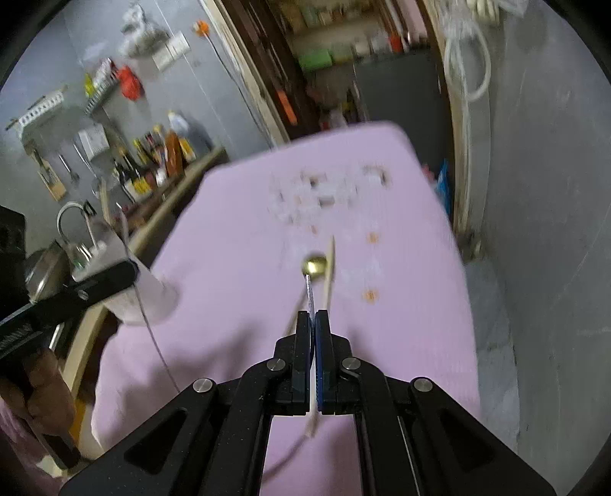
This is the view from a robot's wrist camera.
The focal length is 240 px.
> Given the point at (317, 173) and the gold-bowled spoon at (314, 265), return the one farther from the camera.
point at (317, 173)
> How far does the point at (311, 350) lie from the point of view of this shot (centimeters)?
9.4
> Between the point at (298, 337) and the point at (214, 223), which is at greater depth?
point at (214, 223)
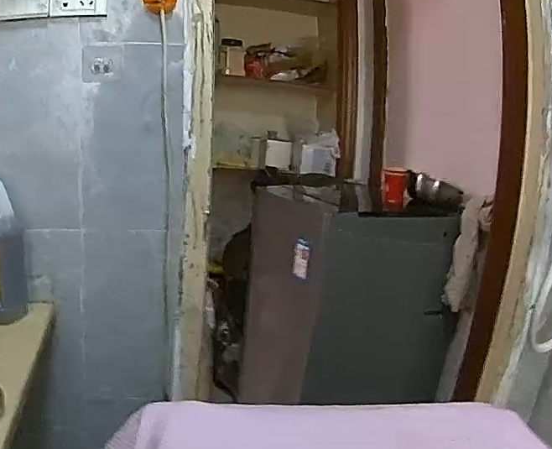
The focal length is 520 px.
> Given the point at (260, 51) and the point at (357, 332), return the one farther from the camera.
point at (260, 51)
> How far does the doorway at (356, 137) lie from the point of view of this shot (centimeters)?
215.4
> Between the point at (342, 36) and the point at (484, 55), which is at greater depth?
point at (342, 36)
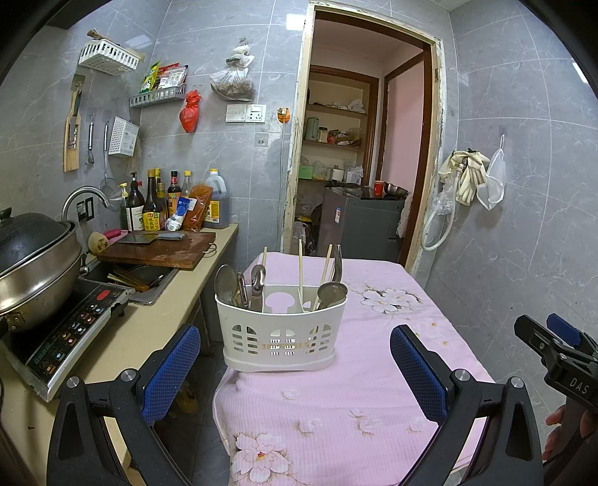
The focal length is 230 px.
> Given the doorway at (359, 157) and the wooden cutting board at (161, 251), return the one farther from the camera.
doorway
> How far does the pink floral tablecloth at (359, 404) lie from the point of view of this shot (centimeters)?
27.8
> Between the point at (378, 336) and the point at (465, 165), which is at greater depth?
point at (465, 165)
